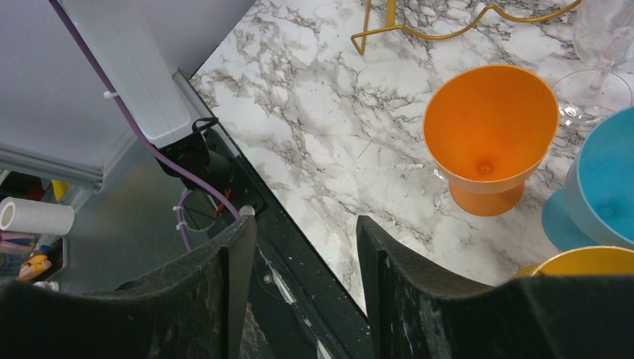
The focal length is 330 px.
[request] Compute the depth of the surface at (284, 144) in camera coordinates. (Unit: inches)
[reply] 19.6 inches
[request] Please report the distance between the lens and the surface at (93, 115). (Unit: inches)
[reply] 24.8 inches
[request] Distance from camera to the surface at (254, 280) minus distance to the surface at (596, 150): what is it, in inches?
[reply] 9.8 inches
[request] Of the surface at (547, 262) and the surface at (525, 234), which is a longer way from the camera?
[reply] the surface at (525, 234)
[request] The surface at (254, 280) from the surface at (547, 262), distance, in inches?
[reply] 14.3 inches
